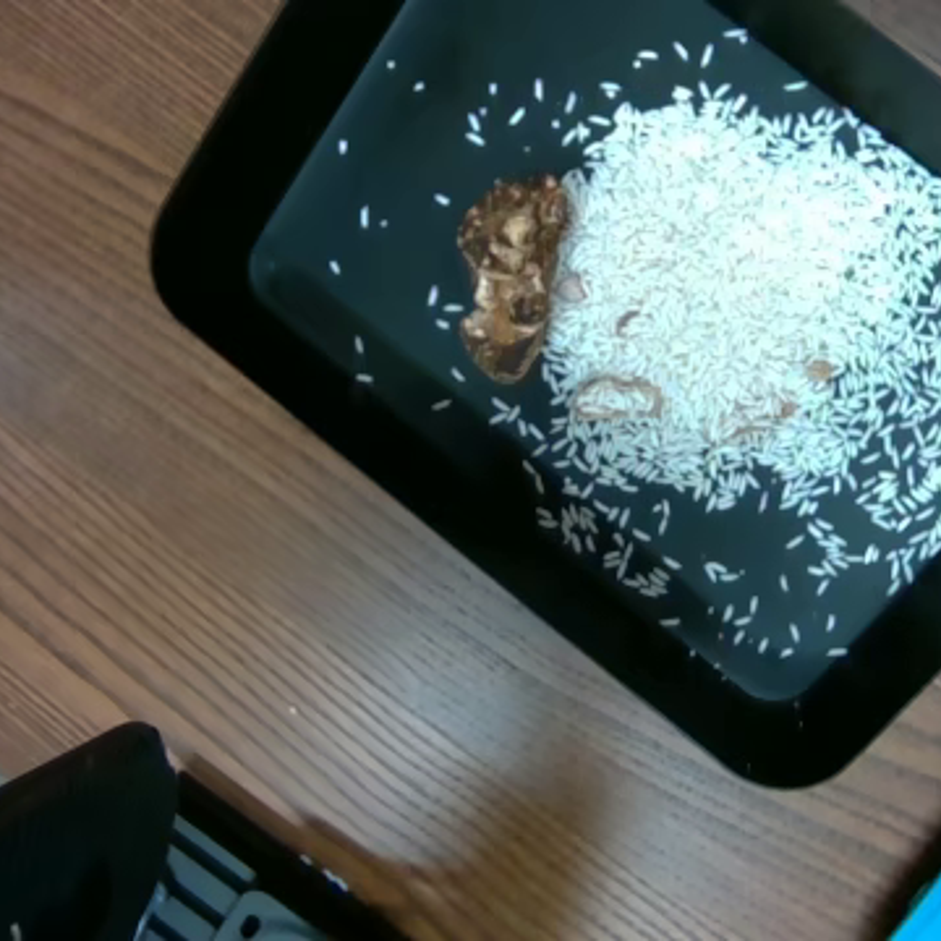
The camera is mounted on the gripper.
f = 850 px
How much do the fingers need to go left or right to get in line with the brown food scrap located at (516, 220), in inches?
Roughly 0.7 in left for the brown food scrap located at (516, 220).
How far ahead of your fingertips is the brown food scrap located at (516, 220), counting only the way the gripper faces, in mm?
Around 190 mm to go.
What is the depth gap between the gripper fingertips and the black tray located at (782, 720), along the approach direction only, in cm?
Estimated 15.1 cm.
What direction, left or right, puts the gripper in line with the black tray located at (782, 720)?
Easy: right.
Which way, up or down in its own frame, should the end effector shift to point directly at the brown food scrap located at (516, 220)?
For pointing at the brown food scrap located at (516, 220), the required vertical shift in the gripper's own frame is up.
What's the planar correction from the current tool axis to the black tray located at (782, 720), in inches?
The in-plane displacement from the gripper axis to the black tray located at (782, 720) amounts to 2.7 in right and 5.1 in down.
